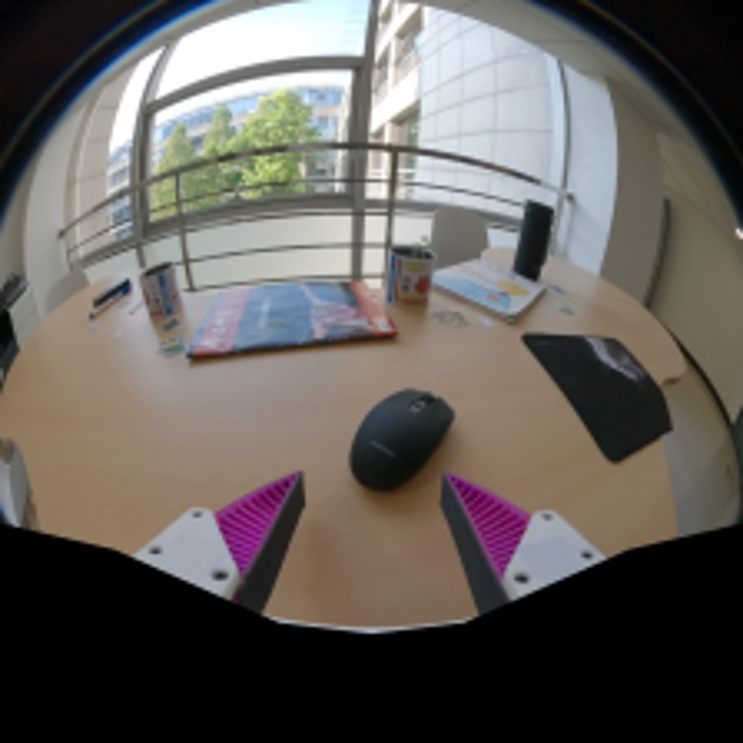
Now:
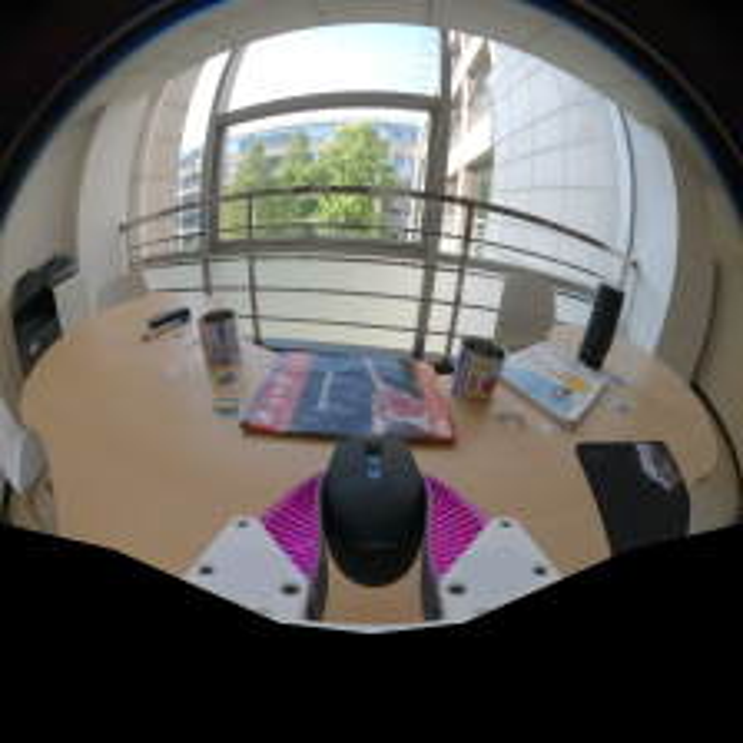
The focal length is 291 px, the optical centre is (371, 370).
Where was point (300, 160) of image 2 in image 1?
[223, 136]
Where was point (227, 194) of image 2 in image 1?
[154, 175]
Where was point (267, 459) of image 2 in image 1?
[215, 378]
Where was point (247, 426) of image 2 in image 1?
[193, 355]
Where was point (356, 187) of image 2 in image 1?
[280, 147]
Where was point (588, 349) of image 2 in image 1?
[522, 262]
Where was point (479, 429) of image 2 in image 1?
[419, 326]
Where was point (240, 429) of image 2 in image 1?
[187, 359]
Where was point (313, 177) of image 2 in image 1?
[237, 149]
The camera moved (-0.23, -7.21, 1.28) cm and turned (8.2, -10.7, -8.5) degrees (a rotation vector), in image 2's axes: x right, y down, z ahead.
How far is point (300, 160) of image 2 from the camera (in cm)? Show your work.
Match in image 1: (223, 136)
Lens distortion: too large to triangulate
Estimated depth ≈ 136.9 cm
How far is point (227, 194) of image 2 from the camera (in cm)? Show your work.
Match in image 1: (154, 175)
Lens distortion: too large to triangulate
Estimated depth ≈ 148.3 cm
